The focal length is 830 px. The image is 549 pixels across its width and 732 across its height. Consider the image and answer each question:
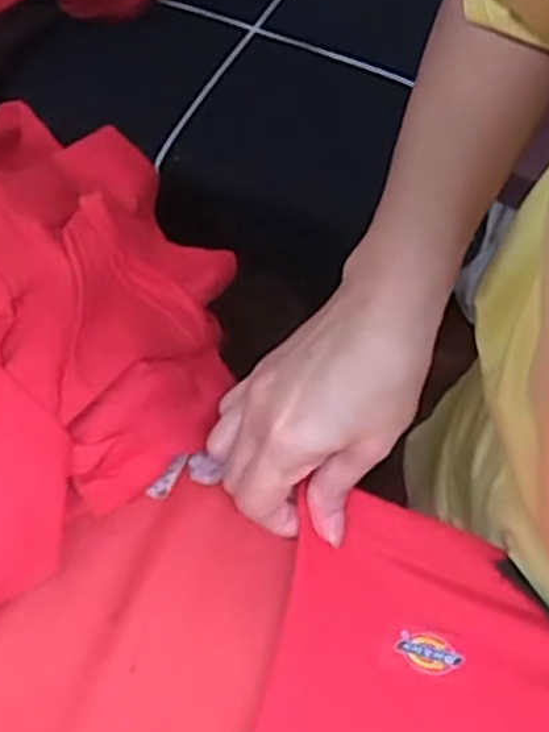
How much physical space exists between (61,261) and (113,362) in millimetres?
61

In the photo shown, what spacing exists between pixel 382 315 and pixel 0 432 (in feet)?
0.575

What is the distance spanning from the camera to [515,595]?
1.245ft

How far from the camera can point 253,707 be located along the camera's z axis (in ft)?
1.177

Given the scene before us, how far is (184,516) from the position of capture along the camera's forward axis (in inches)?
15.78

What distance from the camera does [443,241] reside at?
0.366 metres

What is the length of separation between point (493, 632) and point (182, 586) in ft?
0.453

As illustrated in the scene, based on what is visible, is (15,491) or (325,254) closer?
(15,491)

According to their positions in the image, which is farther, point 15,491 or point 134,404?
point 134,404

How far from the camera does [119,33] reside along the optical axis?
87.4 centimetres

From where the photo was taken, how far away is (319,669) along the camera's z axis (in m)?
0.366

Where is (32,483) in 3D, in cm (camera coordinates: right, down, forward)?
(-10.6, 5.1, 37.6)

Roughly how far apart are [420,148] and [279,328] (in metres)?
0.608

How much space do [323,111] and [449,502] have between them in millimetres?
556

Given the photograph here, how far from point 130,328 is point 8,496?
4.13 inches

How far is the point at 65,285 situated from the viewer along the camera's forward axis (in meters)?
0.416

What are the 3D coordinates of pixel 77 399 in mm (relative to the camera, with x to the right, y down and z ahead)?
(-92, 15, 393)

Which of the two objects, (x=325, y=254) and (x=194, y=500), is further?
(x=325, y=254)

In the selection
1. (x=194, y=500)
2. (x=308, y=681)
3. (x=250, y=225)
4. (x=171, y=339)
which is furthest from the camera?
(x=250, y=225)

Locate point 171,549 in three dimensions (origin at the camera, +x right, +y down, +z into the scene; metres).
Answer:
(-0.047, 0.083, 0.391)

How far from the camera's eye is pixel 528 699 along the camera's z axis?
35.5cm

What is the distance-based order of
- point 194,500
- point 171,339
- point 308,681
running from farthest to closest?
point 171,339, point 194,500, point 308,681

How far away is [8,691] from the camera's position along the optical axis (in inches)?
13.86
